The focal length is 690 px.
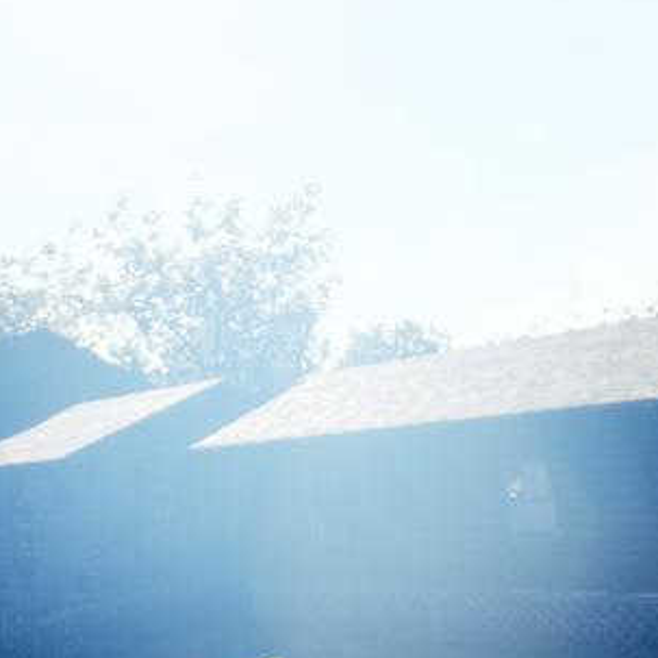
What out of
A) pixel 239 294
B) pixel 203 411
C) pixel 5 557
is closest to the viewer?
pixel 5 557

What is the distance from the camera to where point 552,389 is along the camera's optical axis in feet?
48.0

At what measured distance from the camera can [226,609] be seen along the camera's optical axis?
20.8 meters

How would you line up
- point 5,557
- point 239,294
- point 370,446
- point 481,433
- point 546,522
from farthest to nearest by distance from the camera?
1. point 239,294
2. point 546,522
3. point 5,557
4. point 370,446
5. point 481,433

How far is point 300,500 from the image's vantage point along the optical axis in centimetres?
1794

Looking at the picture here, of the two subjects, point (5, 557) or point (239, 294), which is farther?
point (239, 294)

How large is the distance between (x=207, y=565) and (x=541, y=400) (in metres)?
12.5

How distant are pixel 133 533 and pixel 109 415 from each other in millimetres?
3928

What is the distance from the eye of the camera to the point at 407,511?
16344 millimetres

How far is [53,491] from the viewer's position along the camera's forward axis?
1948 cm

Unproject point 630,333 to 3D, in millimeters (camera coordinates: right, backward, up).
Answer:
(7334, -17549, -23)

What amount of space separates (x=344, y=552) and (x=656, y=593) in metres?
6.70

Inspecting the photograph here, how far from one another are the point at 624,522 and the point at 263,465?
28.6 feet

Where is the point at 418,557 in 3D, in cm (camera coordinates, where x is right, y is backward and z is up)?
(192, -1611, -497)

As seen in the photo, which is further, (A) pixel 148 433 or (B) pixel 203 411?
(B) pixel 203 411

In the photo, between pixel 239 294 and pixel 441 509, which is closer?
pixel 441 509

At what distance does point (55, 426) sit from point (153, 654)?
365 inches

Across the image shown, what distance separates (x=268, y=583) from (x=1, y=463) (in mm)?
7861

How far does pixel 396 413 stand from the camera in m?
16.1

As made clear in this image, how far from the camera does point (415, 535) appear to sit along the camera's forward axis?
53.1 feet

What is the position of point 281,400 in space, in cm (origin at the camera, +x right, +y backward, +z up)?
(-150, -2123, -208)

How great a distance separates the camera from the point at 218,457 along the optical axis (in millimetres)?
23156

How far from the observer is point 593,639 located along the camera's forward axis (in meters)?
14.1
